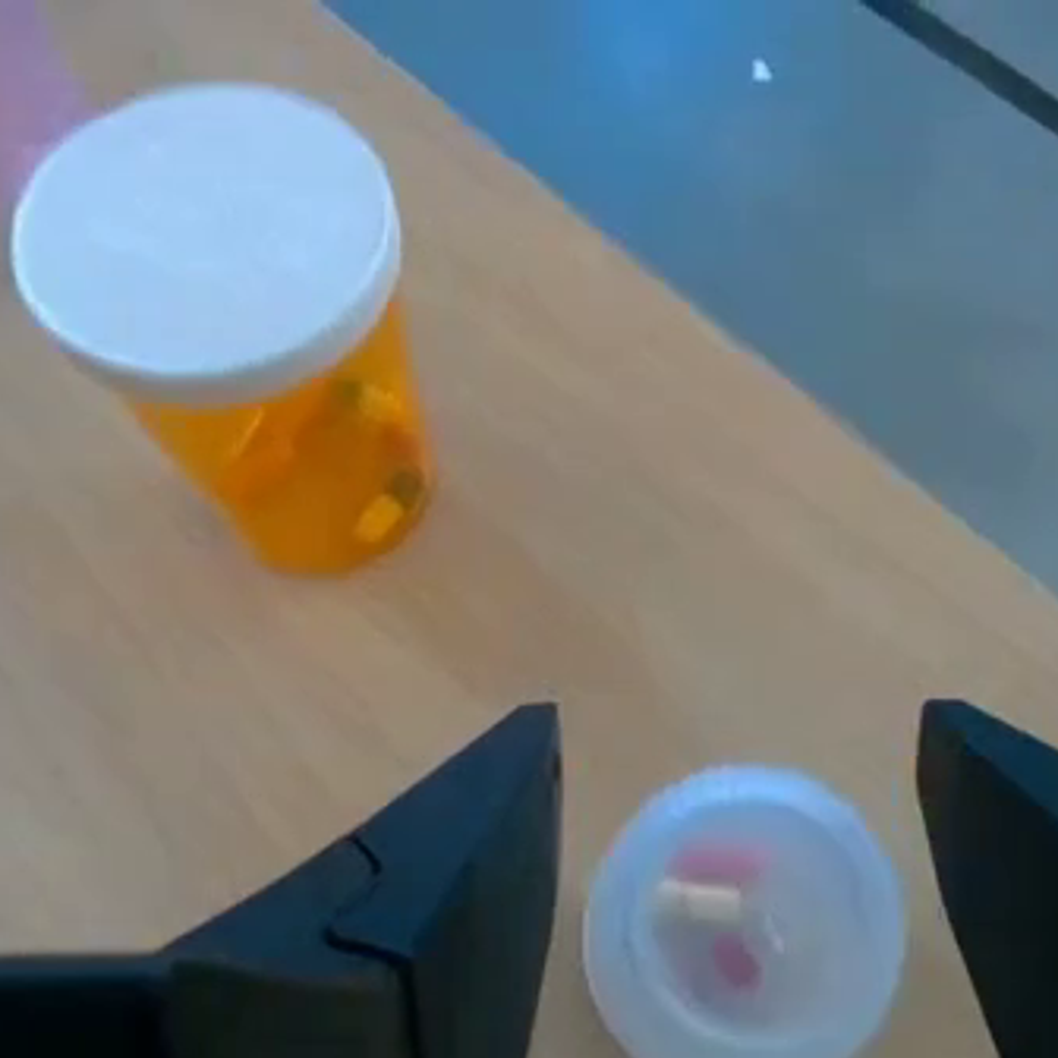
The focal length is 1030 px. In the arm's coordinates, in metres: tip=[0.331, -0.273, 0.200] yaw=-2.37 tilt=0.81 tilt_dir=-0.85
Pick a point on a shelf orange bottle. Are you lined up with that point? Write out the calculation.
Shelf orange bottle: pixel (247, 347)
Going straight down, the gripper lands at: (710, 851)
Error right in the picture ≈ -0.059 m
Error up in the picture ≈ 0.043 m
Picture right, in the arm's axes = (cos(yaw), sin(yaw)) = (cos(-2.37), sin(-2.37)) = (-0.717, -0.697)
Picture up, in the arm's axes = (-sin(yaw), cos(yaw)) = (0.697, -0.717)
Move = error right × picture right + error up × picture up = -0.059 × (-0.717, -0.697) + 0.043 × (0.697, -0.717) = (0.072, 0.010) m
Target = tip + move = (0.331, -0.273) + (0.072, 0.010) = (0.403, -0.263) m
Distance to move = √(0.072² + 0.010²) = 0.073 m
Lined up (within 0.02 m)? 0.073 ≥ 0.02, so no
